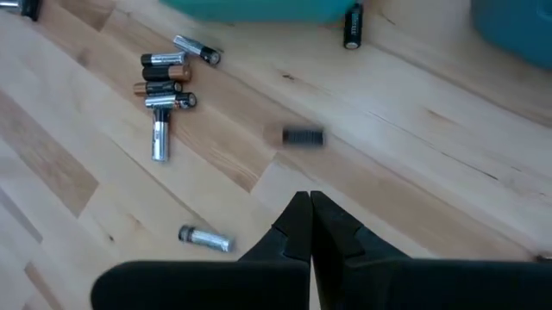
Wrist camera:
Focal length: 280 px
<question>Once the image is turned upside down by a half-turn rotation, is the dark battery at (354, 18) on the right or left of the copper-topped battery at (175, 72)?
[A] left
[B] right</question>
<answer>A</answer>
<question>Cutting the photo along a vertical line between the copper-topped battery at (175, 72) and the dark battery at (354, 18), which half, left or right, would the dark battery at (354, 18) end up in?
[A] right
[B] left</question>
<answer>A</answer>
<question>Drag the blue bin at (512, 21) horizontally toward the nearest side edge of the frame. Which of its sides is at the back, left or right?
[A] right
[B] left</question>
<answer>B</answer>
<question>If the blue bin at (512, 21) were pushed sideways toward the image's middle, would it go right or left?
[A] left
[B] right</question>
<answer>A</answer>
